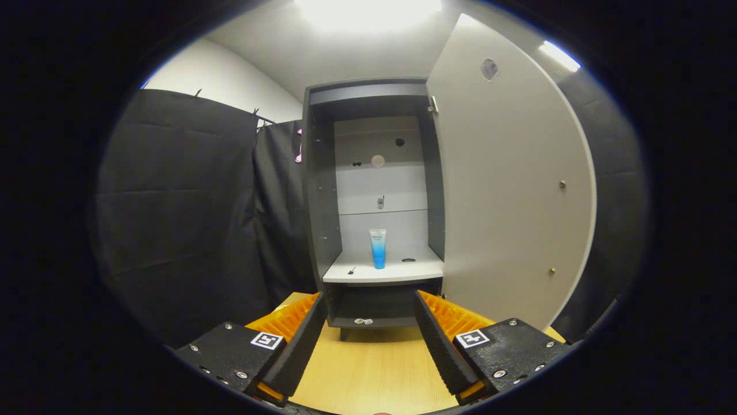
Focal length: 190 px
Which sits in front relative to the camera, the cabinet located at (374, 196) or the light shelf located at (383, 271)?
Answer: The light shelf.
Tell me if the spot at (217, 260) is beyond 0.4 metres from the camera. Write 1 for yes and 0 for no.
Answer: 1
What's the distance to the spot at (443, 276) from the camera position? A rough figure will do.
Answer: 46 centimetres.
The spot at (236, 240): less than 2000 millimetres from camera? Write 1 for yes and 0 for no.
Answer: 1
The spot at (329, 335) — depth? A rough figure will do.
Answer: 56 centimetres.
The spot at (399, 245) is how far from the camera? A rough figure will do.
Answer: 70 centimetres.
